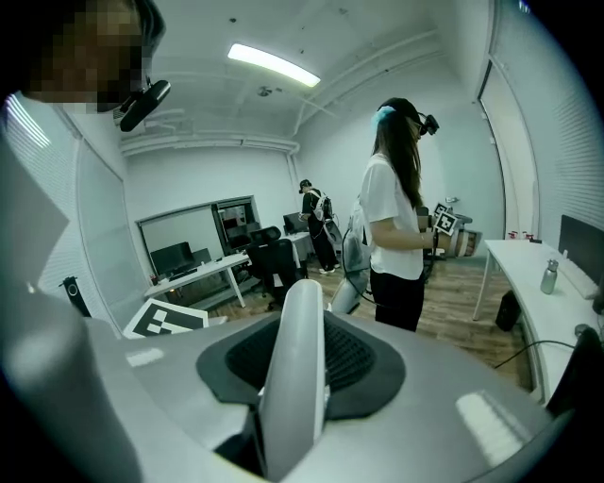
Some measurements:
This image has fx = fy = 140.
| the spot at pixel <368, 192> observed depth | 19.6 inches |
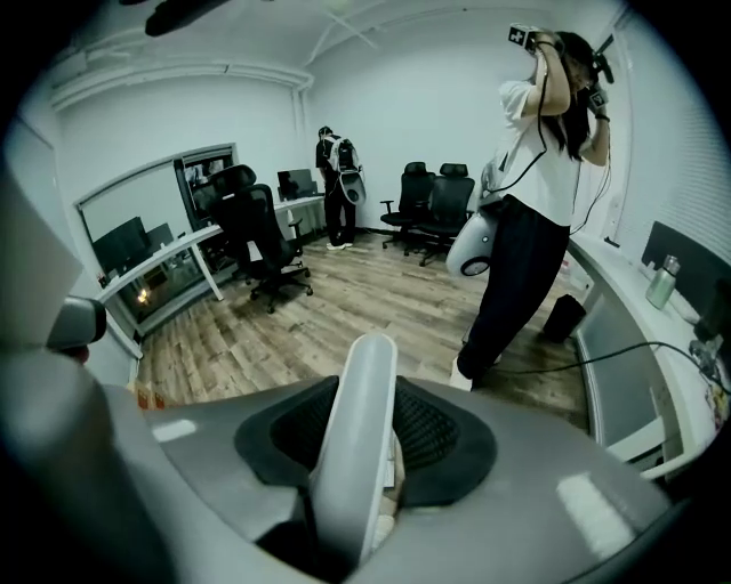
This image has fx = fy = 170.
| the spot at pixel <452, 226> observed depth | 68.8 inches |
